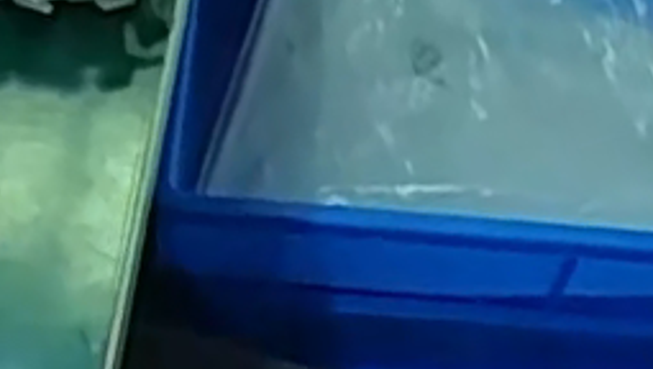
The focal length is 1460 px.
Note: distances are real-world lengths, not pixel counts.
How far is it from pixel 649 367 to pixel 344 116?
0.213m

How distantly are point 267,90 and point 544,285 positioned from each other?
0.193 meters

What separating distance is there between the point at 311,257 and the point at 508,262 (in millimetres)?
100

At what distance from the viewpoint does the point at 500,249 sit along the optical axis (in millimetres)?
743

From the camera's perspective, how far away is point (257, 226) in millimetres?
730

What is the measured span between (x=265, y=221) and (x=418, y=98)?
141mm

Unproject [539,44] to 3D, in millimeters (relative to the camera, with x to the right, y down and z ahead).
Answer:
(124, -81, 871)

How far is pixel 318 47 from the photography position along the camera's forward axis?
0.839m

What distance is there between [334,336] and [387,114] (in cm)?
12.7

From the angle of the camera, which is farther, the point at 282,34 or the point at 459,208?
the point at 282,34

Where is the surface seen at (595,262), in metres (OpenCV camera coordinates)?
(0.135, 0.039, 0.748)

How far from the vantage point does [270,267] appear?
2.517 feet

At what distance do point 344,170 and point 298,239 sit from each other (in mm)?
93

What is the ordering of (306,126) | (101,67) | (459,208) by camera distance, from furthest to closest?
1. (306,126)
2. (459,208)
3. (101,67)

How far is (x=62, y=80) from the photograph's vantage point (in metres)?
0.448

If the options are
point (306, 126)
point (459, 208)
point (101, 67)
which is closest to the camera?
point (101, 67)

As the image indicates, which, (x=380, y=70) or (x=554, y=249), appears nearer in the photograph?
(x=554, y=249)

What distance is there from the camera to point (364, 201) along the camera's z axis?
0.746 m

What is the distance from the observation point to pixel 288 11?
2.748 feet

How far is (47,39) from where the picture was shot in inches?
17.57

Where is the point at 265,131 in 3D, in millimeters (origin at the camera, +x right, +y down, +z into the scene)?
(-35, -30, 824)

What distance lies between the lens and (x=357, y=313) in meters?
0.790
